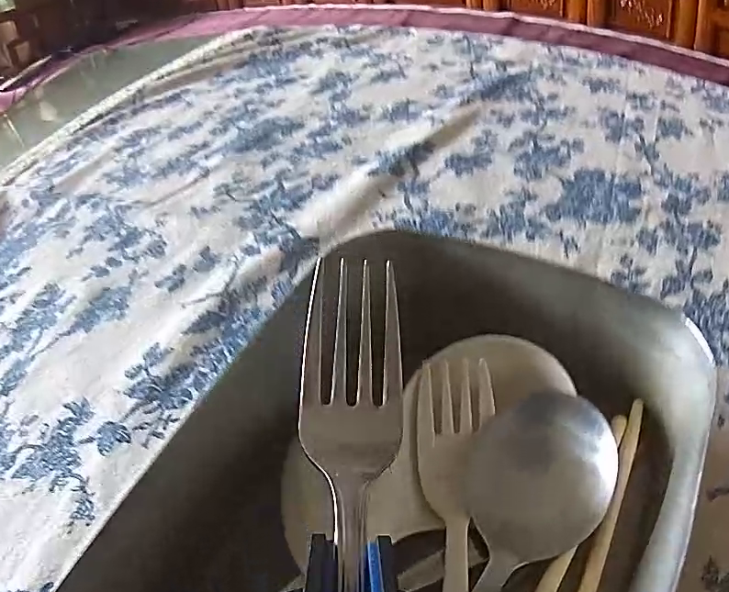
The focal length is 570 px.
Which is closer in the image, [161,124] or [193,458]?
[193,458]

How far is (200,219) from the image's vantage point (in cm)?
30.9

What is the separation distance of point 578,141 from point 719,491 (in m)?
0.247

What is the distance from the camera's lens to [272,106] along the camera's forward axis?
0.430 meters

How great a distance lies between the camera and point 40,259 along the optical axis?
314mm

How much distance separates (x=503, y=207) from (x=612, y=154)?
104mm

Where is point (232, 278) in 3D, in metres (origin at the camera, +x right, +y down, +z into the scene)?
(-0.062, -0.009, 0.263)

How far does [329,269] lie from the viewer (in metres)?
0.176

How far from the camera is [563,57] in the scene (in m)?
0.475

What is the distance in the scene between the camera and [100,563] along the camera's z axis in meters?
0.112

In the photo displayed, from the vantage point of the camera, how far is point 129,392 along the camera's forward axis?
21.7cm

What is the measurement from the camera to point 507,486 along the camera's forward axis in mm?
138

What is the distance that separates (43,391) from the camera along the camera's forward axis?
0.742ft

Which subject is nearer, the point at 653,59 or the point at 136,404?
the point at 136,404

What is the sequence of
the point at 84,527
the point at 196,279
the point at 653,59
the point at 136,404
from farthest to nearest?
the point at 653,59, the point at 196,279, the point at 136,404, the point at 84,527

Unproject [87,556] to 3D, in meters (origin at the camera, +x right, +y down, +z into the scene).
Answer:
(-0.064, 0.057, 0.108)

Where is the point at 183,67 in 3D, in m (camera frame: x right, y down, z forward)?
(-0.191, -0.258, 0.563)

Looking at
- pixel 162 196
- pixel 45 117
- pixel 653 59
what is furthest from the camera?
pixel 653 59

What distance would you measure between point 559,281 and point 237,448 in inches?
4.24

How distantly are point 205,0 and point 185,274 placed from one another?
1477 mm

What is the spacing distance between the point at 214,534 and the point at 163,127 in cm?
38.1

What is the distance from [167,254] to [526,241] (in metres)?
0.183

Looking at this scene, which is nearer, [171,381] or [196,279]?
[171,381]
